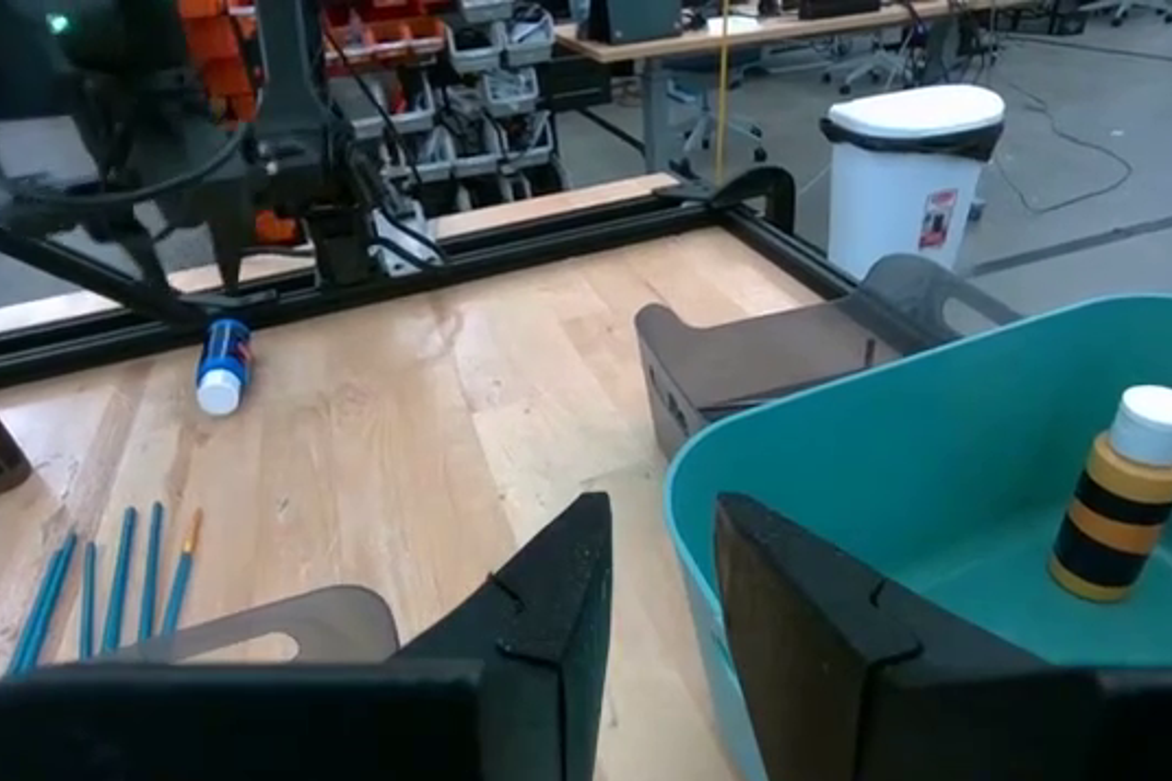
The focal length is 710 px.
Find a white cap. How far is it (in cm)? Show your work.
Position in the image: (1159, 418)
Opposite edges: (1144, 462), (1170, 387)
Apparent span = sqrt((1170 - 1144)^2 + (462 - 387)^2) = 79 px
True span ≈ 3.2 cm
Depth = focal length * true span / apparent span = 710 * 3.2 / 79 = 28.8 cm
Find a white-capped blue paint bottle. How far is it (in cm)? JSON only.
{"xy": [226, 362], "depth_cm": 51.7}
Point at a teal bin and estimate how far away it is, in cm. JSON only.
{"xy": [917, 458], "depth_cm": 30.6}
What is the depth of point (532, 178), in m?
2.321
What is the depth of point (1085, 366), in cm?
31.8
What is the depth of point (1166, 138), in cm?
321.2
